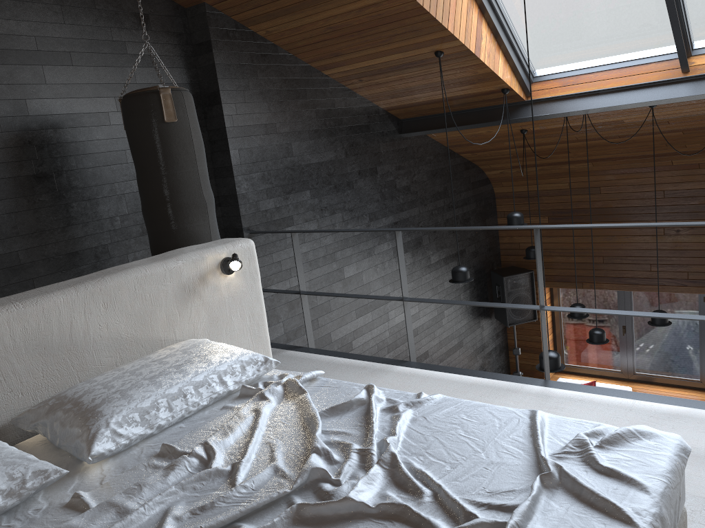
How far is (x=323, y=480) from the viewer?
64.0 inches

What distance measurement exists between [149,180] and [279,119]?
1778 mm

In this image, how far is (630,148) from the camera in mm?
6691

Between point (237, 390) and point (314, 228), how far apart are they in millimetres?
3195

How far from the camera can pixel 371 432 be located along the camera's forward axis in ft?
5.97

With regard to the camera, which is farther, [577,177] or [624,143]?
[577,177]

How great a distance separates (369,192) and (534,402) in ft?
10.6

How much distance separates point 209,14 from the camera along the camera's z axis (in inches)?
176

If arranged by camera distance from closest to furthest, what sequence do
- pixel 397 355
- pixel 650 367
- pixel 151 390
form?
1. pixel 151 390
2. pixel 397 355
3. pixel 650 367

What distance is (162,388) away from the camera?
2.12 meters

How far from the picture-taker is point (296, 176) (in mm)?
5231

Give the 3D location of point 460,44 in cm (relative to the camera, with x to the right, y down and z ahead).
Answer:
(83, -168, 469)

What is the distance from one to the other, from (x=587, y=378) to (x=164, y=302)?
7444mm

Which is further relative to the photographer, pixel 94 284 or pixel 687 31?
pixel 687 31

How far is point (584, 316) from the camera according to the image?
20.0 ft

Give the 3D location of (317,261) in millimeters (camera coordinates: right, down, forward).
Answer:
(-312, -10, 5471)

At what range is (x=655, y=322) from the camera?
581 cm

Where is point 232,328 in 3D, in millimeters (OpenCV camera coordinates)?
(-577, 319, 2933)

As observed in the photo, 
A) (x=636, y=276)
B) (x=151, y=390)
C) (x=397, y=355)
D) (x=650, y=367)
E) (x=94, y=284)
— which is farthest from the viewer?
(x=650, y=367)

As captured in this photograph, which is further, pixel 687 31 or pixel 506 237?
pixel 506 237

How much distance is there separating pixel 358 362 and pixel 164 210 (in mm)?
1666

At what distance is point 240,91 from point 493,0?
2.18 m

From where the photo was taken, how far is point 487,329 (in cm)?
829
